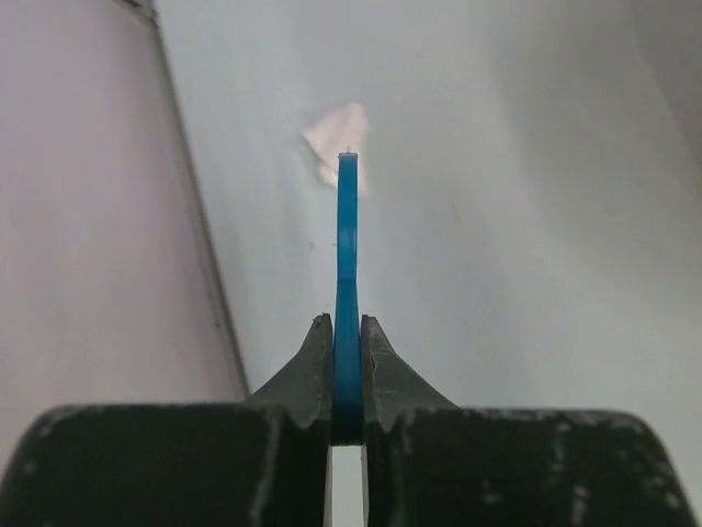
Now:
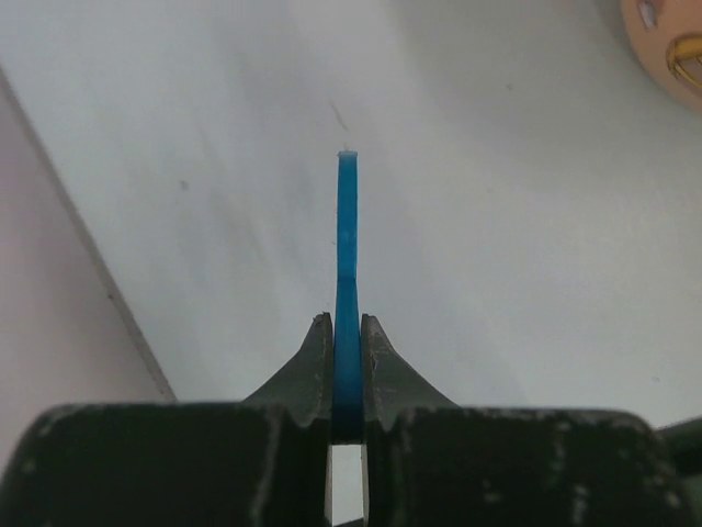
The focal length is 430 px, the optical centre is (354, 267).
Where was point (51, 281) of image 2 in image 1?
[179, 305]
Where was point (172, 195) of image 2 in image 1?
[296, 252]
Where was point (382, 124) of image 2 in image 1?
[488, 223]
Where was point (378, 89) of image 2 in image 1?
[490, 195]
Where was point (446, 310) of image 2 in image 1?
[523, 393]
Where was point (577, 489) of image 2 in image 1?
on the gripper
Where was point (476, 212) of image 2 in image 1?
[562, 311]
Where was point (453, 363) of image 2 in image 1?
hidden
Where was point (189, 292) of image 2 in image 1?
[292, 336]
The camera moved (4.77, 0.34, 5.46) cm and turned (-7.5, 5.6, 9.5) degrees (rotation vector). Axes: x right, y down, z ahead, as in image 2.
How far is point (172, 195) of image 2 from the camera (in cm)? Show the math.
In image 1: (296, 252)
Lens distortion: small
Corrected for the turn = (296, 252) rotated by (7.5, -5.6, -9.5) degrees = (245, 208)
Parallax in x = 245 − 172 = 73 px
Pixels from centre = 245 − 354 = -109 px
Depth = (focal length × move right − pixels from centre × move ahead) / parallax = (430 × 4.77 − (-109) × 5.46) / 73 = (2051.1 − (-595.14)) / 73 = 2646.24 / 73 = 36.2 cm
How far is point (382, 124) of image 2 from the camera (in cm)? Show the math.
In image 1: (488, 223)
Lens distortion: small
Corrected for the turn = (488, 223) rotated by (7.5, -5.6, -9.5) degrees = (432, 149)
Parallax in x = 432 − 382 = 50 px
Pixels from centre = 432 − 354 = 78 px
Depth = (focal length × move right − pixels from centre × move ahead) / parallax = (430 × 4.77 − 78 × 5.46) / 50 = (2051.1 − 425.88) / 50 = 1625.22 / 50 = 32.5 cm
